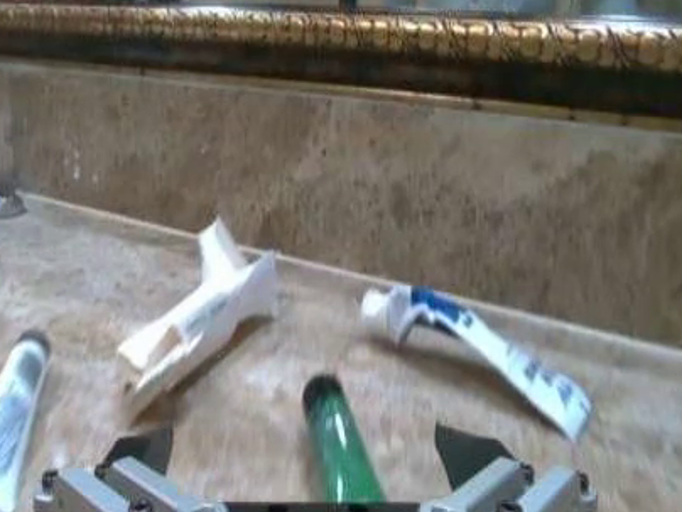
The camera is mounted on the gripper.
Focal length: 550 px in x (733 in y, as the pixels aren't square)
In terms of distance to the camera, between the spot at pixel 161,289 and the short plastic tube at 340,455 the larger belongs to the spot at pixel 161,289.
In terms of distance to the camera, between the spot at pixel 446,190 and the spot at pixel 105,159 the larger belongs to the spot at pixel 105,159.
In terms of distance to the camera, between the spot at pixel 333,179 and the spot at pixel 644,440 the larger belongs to the spot at pixel 333,179.
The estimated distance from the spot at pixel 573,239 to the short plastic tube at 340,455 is 28 cm.
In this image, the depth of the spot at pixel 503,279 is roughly 48 cm.
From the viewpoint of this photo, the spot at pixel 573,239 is 46 cm away.
